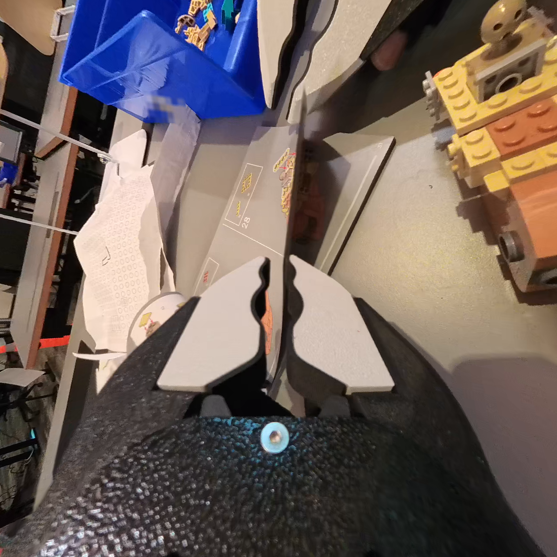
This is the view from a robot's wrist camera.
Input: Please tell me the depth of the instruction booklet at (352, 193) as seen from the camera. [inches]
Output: 6.0in.
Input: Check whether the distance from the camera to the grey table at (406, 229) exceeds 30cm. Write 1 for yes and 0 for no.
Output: 0
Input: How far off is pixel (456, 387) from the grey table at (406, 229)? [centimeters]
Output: 8.4cm.
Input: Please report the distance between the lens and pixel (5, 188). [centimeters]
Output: 267.3cm.
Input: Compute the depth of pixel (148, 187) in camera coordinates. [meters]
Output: 0.281m.
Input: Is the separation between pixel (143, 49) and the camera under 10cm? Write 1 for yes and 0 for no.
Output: 0
